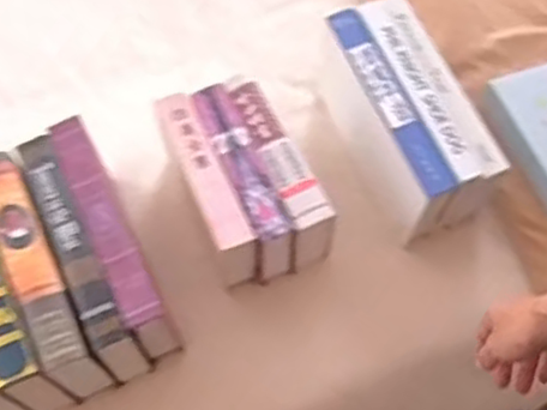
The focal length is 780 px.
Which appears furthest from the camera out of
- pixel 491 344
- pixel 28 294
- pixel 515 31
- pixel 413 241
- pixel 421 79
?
pixel 515 31

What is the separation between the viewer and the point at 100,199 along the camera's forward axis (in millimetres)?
875

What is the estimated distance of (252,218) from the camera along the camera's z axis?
88.7 cm

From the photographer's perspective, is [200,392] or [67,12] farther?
[67,12]

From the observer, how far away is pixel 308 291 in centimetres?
102.2

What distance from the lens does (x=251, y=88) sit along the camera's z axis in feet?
3.14

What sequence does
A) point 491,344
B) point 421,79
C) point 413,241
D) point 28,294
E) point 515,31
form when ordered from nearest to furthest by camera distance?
1. point 491,344
2. point 28,294
3. point 421,79
4. point 413,241
5. point 515,31

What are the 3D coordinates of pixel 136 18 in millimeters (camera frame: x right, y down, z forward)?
(-210, -284, 1193)

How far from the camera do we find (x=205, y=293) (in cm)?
101.4

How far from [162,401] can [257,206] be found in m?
0.30

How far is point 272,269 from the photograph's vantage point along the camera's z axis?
1.01m

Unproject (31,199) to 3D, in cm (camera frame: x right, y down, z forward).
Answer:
(-27.6, -0.6, 88.1)

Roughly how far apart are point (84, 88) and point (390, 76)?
0.46 meters

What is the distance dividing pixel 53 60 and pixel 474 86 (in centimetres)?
61.5

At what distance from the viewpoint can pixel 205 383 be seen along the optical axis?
100.7 cm

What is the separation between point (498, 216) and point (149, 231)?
0.47 metres

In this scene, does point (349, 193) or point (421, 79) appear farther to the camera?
point (349, 193)

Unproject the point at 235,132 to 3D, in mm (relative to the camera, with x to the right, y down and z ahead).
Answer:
(-45, -87, 934)

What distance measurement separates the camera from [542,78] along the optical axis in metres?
1.07

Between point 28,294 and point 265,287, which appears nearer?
point 28,294

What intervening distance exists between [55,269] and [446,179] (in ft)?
1.47

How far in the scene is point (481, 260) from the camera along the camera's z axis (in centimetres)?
104.1

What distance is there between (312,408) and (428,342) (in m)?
0.18
